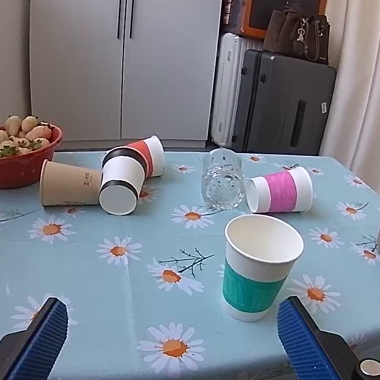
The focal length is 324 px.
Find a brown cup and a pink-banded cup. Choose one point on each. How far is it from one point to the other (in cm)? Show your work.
Brown cup: pixel (68, 183), depth ≈ 44.3 cm
Pink-banded cup: pixel (280, 191), depth ≈ 47.0 cm
Offset across the image ≈ 31.2 cm
Depth offset = 47.0 − 44.3 = 2.7 cm
Straight-line distance = √(offset across the image² + depth offset²) = √(31.2² + 2.7²) = 31.3 cm
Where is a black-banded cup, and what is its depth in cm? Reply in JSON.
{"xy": [120, 184], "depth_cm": 43.7}
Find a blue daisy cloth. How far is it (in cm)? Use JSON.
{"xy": [89, 265], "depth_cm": 37.2}
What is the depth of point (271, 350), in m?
0.287
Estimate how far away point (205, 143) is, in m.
1.897
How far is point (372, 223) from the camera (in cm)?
50.3
